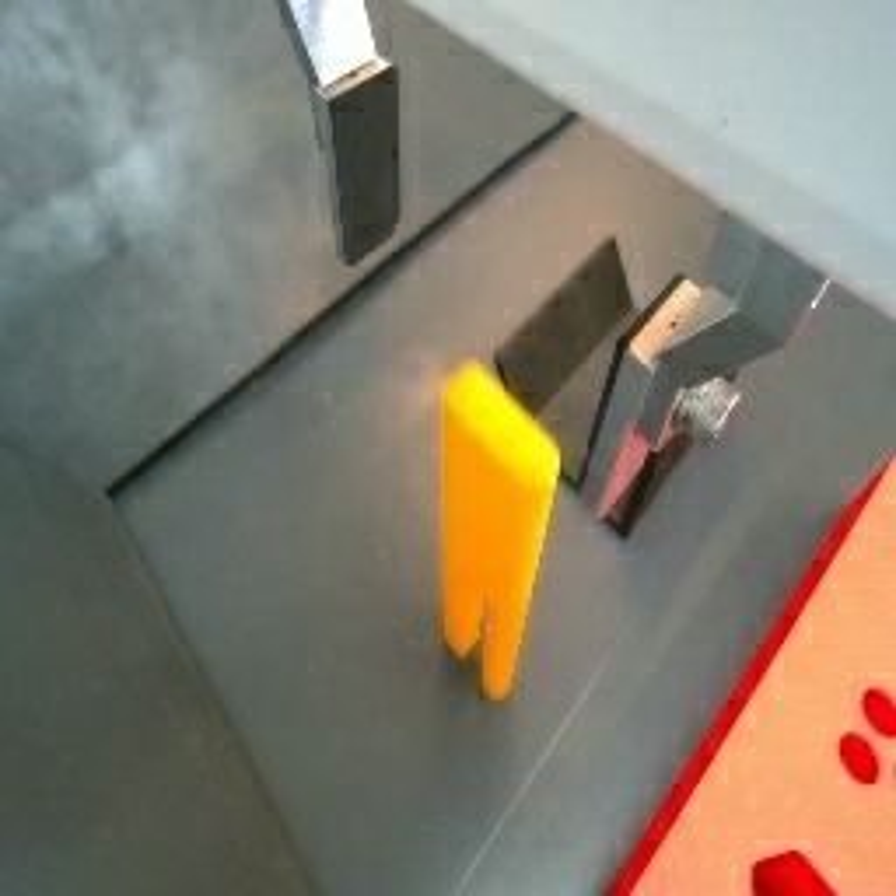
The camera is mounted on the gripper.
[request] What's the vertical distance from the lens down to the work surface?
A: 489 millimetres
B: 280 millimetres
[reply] B
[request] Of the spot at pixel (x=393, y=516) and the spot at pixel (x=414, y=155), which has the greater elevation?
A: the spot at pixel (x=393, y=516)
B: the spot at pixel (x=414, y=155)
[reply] B
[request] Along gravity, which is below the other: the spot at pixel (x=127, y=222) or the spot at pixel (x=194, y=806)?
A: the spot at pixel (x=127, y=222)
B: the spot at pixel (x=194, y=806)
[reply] B
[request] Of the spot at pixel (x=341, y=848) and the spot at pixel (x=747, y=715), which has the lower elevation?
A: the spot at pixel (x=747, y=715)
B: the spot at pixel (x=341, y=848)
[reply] B
